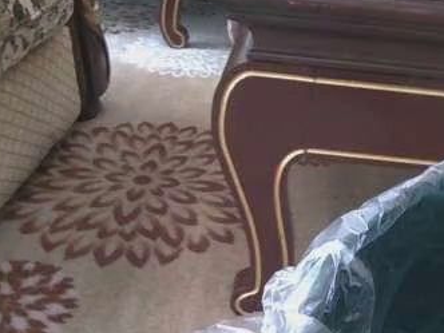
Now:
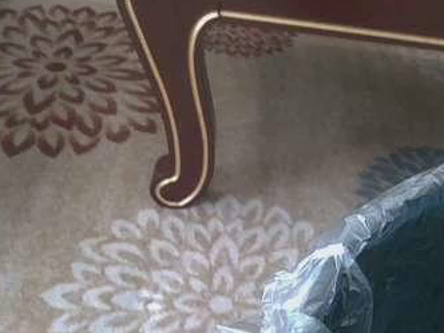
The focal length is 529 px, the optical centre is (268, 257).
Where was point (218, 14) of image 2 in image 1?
[304, 151]
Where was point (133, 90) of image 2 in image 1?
[211, 201]
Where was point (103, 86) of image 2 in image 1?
[185, 197]
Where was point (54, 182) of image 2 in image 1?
[140, 292]
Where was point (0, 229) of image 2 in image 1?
out of view
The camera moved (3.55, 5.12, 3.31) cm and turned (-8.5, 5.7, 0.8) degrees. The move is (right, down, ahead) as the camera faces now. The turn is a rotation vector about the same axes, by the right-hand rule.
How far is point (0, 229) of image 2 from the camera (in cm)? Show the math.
Same point in image 1: out of view, so can't triangulate
Estimated depth ~ 75.9 cm
